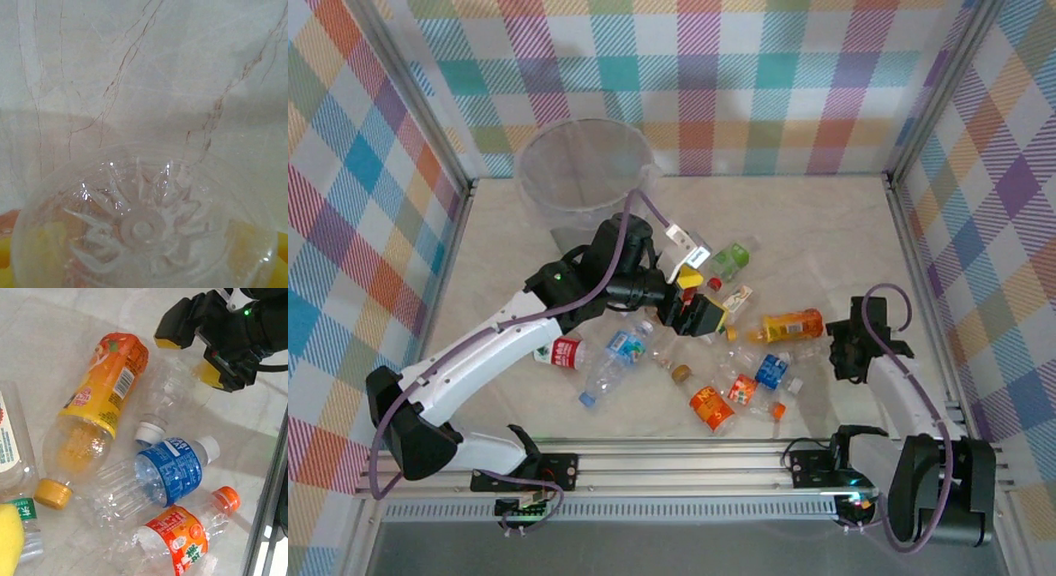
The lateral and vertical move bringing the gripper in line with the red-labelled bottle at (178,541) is 2 centimeters to the left and 19 centimeters down.
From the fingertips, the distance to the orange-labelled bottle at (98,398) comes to 29 centimeters.
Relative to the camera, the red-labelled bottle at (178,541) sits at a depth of 32 centimeters.
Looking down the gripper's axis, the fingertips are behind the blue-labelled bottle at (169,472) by 21 centimeters.
